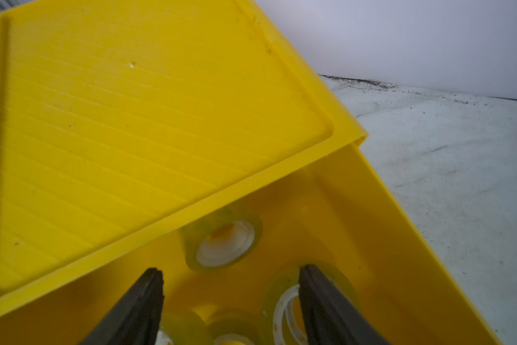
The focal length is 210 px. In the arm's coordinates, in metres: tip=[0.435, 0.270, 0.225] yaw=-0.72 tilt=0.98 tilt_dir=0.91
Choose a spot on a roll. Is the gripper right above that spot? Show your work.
Roll: at (281, 318)
Where the gripper would land: (237, 280)
Error right in the picture ≈ 0.023 m
Error up in the picture ≈ -0.016 m
Picture right, in the arm's axes = (cos(yaw), sin(yaw)) = (cos(-0.72), sin(-0.72)) = (0.752, -0.659)
Picture up, in the arm's axes = (-sin(yaw), cos(yaw)) = (0.659, 0.752)
Move = error right · picture right + error up · picture up = 0.023 · (0.752, -0.659) + (-0.016) · (0.659, 0.752) = (0.007, -0.027) m
Target = tip + move = (0.435, 0.270) + (0.007, -0.027) = (0.442, 0.243) m
Length of the move = √(0.007² + (-0.027)²) = 0.028 m
Lined up (within 0.02 m)? 0.028 ≥ 0.02, so no
